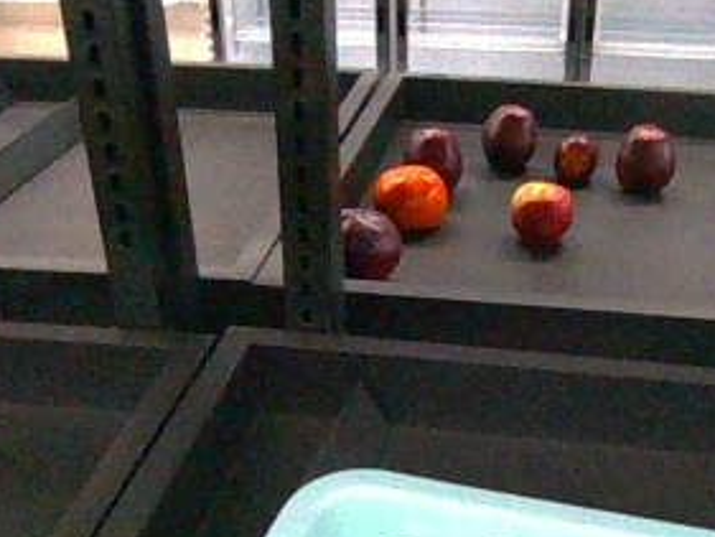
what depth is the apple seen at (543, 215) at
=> I'd estimate 117.6 centimeters.
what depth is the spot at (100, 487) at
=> I'd estimate 68.8 centimeters.
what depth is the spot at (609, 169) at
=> I'd estimate 146.5 centimeters.
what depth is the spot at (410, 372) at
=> I'd estimate 83.1 centimeters.
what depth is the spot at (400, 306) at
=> I'd estimate 93.3 centimeters.
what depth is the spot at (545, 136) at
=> I'd estimate 157.5 centimeters.
